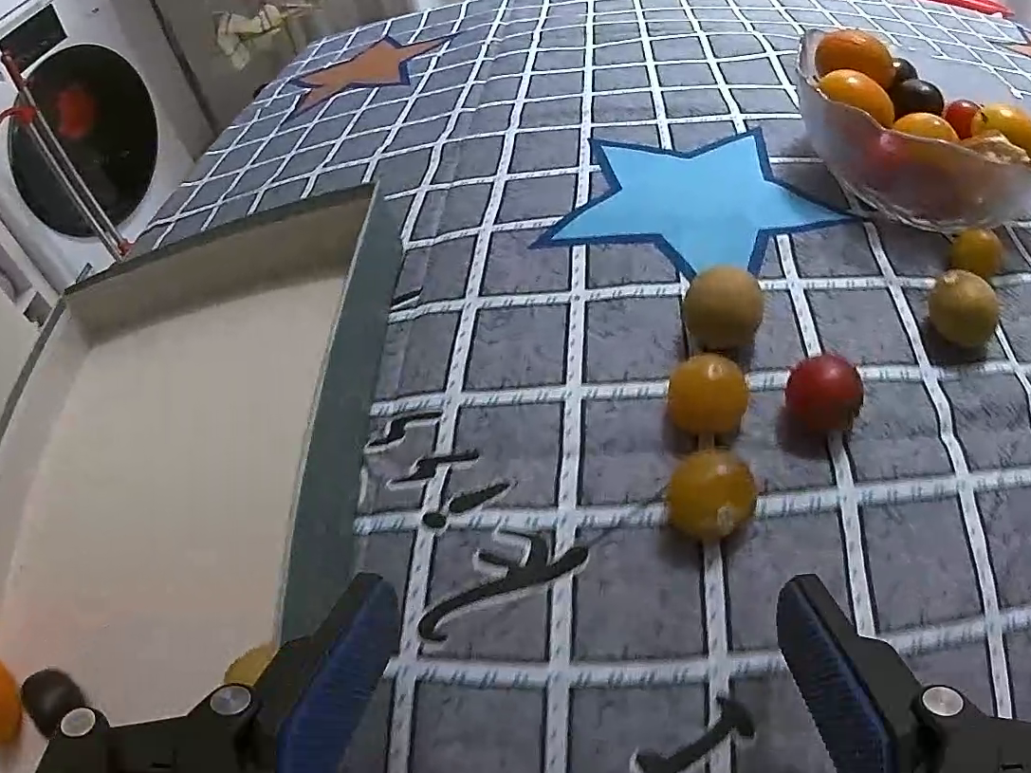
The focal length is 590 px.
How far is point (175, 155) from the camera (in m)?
1.183
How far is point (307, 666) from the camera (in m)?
0.078
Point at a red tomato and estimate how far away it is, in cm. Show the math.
Position in the image: (825, 390)
Edge pixels: (820, 354), (827, 432)
Size in pixels = √((827 − 820)² + (432 − 354)²) = 78 px
Physical size ≈ 2.1 cm
Distance from the camera = focal length × physical size / size in pixels = 590 × 2.1 / 78 = 15.9 cm
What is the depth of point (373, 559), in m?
0.156
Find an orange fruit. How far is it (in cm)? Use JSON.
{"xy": [846, 86], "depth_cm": 18.9}
